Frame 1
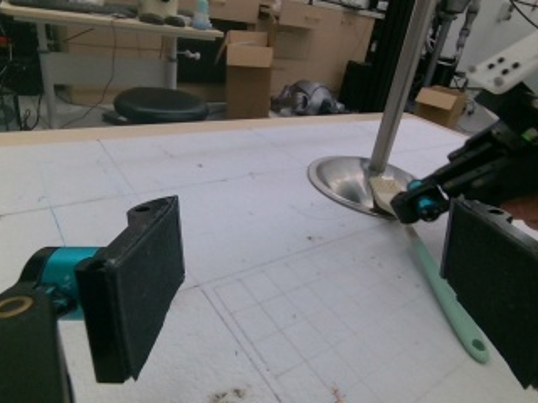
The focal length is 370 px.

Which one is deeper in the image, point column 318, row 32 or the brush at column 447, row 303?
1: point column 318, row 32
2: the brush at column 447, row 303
1

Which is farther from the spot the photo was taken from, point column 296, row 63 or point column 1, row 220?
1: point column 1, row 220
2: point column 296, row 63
2

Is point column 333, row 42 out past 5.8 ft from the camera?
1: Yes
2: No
1

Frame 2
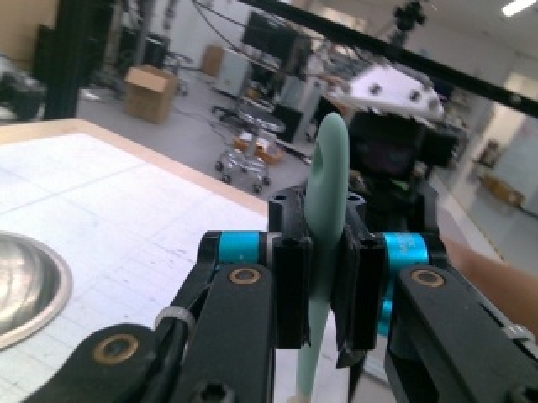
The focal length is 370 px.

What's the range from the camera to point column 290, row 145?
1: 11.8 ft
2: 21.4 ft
1

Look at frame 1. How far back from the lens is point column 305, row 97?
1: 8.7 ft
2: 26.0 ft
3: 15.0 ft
1

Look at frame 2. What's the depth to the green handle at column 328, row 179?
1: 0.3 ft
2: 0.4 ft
1

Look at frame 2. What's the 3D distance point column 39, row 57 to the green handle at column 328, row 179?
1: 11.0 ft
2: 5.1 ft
1

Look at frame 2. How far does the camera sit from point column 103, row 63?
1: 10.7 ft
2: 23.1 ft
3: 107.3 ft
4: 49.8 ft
1

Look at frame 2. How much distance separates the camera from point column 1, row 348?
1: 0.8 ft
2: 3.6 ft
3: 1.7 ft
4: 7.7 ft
1

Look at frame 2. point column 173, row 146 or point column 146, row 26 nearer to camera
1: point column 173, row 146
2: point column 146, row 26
1

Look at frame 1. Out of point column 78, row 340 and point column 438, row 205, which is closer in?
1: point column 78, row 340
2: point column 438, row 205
1

